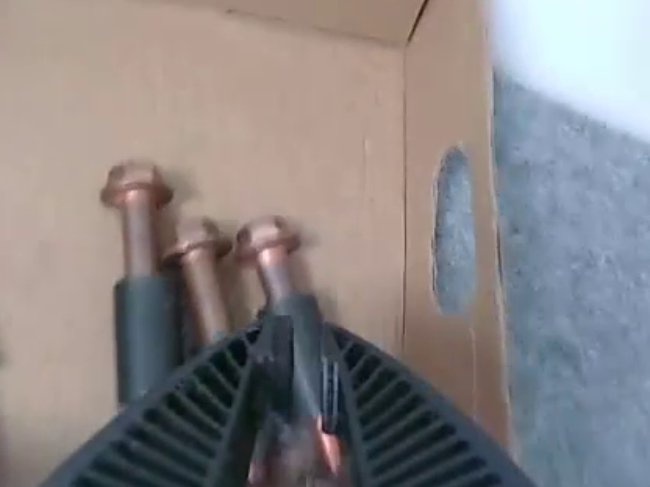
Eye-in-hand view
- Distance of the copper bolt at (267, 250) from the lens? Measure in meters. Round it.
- about 0.21 m
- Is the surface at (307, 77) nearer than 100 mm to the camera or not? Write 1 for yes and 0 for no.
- 0
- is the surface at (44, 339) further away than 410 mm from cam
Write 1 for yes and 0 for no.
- 0
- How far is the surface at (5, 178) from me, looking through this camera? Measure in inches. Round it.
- about 8 in
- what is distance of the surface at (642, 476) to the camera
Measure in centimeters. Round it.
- about 22 cm
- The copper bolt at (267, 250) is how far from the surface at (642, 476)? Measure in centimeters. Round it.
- about 13 cm
